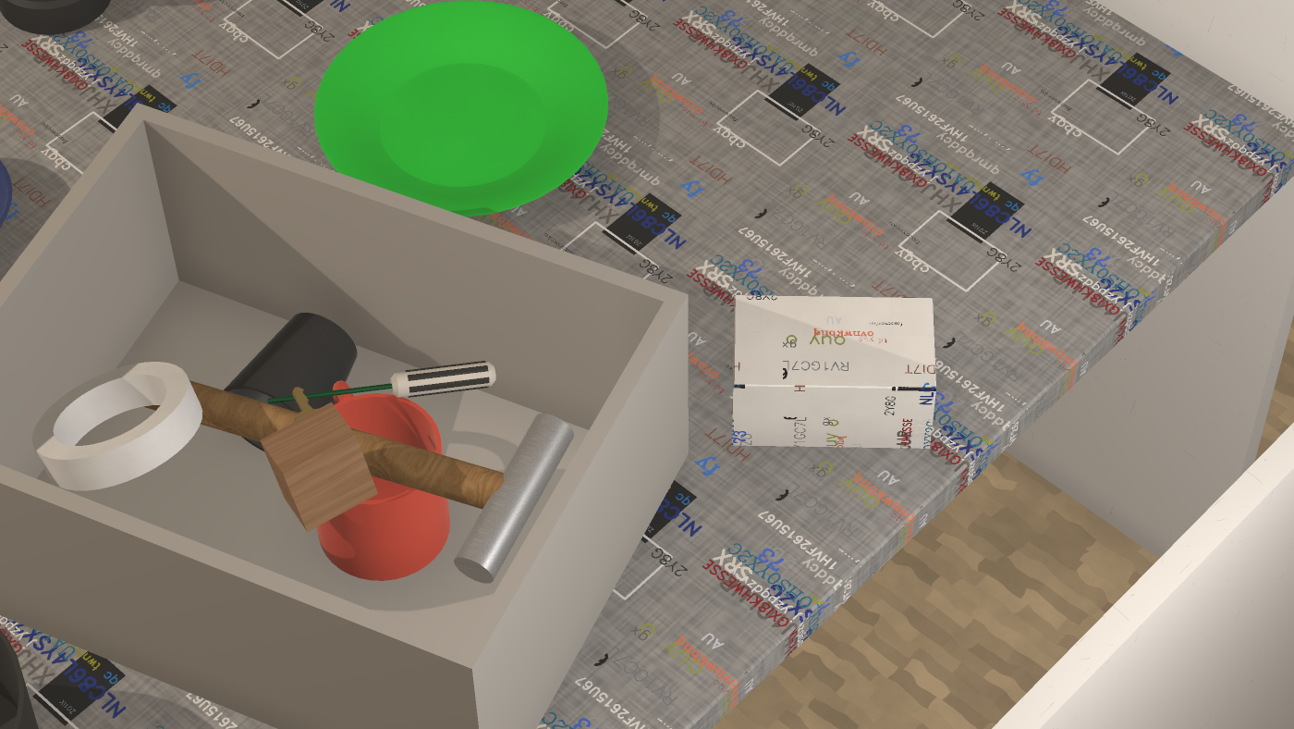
The screwdriver has a depth from the camera of 1.84 m.
Measured across, the box at (833, 371) comes to 0.13 m.
The width across the block at (319, 466) works out to 0.05 m.
The box at (833, 371) has a depth from the camera of 1.89 m.
